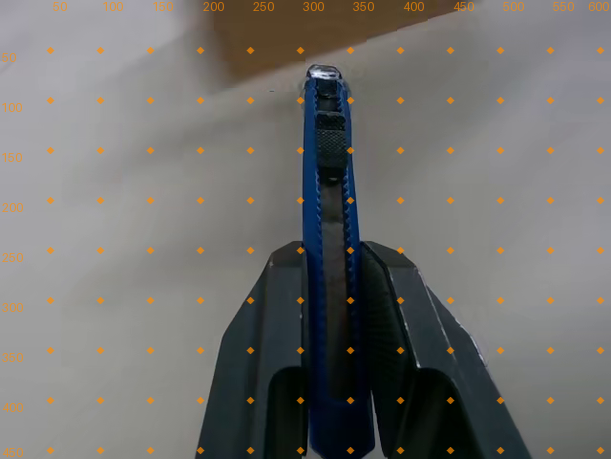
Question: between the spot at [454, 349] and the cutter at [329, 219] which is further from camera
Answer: the cutter at [329, 219]

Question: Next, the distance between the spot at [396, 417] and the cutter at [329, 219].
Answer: about 4.8 cm

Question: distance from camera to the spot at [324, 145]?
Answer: about 10.8 cm

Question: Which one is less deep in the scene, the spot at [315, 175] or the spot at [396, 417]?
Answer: the spot at [396, 417]

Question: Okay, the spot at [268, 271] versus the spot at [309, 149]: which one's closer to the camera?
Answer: the spot at [268, 271]

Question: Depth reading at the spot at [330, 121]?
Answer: about 11.3 cm

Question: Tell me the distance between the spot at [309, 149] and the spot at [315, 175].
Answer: about 1.1 cm

